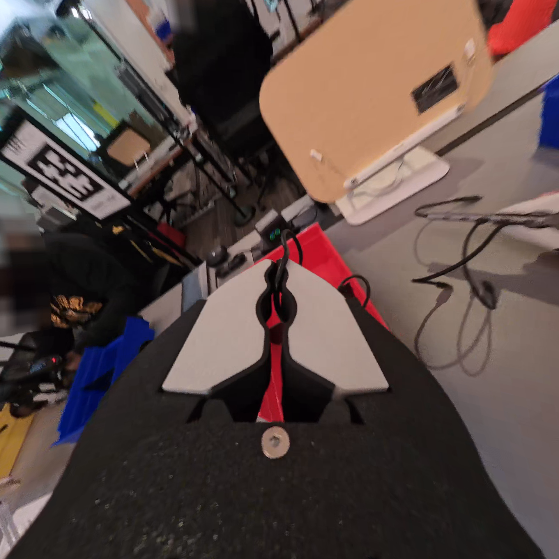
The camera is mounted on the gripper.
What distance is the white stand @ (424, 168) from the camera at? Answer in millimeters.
It's roughly 518 mm from the lens.
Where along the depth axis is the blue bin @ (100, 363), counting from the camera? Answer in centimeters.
The depth is 77.7 cm.
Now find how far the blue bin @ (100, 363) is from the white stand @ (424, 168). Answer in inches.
The distance is about 42.7 in.
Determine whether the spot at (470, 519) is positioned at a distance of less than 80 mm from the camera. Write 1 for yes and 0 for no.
1
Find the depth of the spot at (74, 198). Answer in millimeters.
Roughly 759 mm.
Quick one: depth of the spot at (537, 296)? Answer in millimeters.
Around 316 mm.
